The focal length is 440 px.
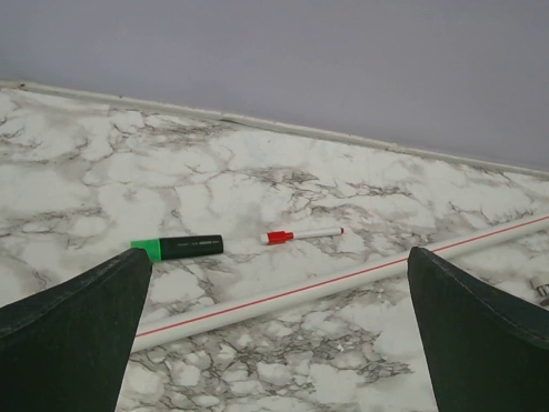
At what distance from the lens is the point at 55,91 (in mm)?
604

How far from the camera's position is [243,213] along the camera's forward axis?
0.564 metres

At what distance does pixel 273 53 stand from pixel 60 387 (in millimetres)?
508

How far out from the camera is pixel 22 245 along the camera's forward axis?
0.492 meters

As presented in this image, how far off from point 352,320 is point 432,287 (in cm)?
42.0

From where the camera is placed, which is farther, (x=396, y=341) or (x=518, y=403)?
(x=396, y=341)

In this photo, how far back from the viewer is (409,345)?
1.700 ft

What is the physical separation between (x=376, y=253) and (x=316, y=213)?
96 mm

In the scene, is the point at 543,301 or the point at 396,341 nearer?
the point at 396,341

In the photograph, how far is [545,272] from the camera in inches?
24.00

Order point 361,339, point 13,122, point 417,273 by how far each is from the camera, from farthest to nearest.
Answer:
point 13,122 → point 361,339 → point 417,273

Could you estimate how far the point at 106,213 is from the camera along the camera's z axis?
1.736 ft

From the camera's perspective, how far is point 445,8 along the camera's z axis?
0.473 m

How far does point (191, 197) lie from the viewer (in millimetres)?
562

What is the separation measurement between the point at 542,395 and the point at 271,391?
17.18 inches

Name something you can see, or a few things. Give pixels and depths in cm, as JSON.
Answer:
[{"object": "tabletop", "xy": [50, 188], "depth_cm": 53.2}]

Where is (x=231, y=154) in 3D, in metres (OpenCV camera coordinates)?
(-0.058, -0.071, 0.607)

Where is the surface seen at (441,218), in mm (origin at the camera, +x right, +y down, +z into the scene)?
(244, 18, 623)
